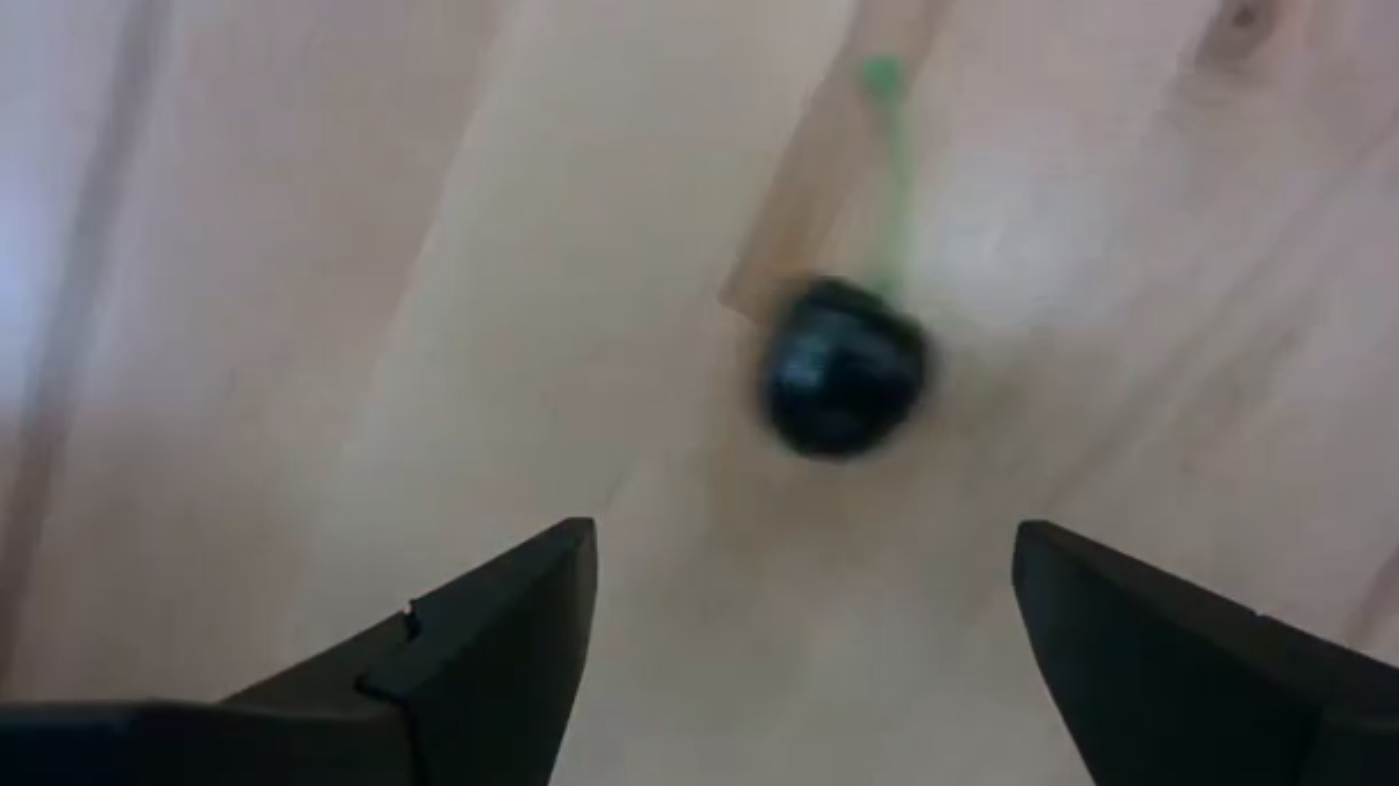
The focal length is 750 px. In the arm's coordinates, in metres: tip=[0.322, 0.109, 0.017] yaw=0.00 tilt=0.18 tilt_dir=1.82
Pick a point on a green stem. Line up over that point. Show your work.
Green stem: at (899, 194)
Going straight down, the gripper lands at: (806, 523)
Error right in the picture ≈ 0.013 m
Error up in the picture ≈ 0.052 m
Picture right, in the arm's axes = (cos(yaw), sin(yaw)) = (cos(0.00), sin(0.00)) = (1.000, 0.000)
Picture up, in the arm's axes = (-sin(yaw), cos(yaw)) = (0.000, 1.000)
Move = error right × picture right + error up × picture up = 0.013 × (1.000, 0.000) + 0.052 × (0.000, 1.000) = (0.013, 0.052) m
Goal = tip + move = (0.322, 0.109) + (0.013, 0.052) = (0.335, 0.161) m
Distance to move = √(0.013² + 0.052²) = 0.054 m
Lined up already (within 0.02 m)? 0.054 ≥ 0.02, so no
